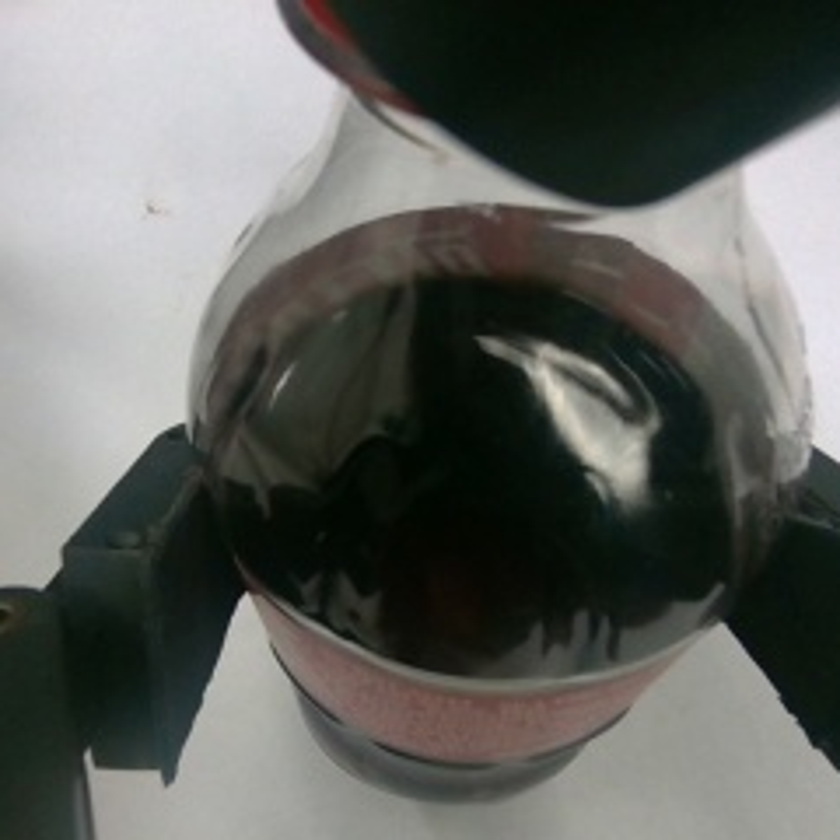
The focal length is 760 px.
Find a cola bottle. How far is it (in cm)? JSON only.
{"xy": [502, 386], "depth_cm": 6.7}
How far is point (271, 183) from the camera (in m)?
0.29
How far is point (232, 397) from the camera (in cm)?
7.6
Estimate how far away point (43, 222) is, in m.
0.28
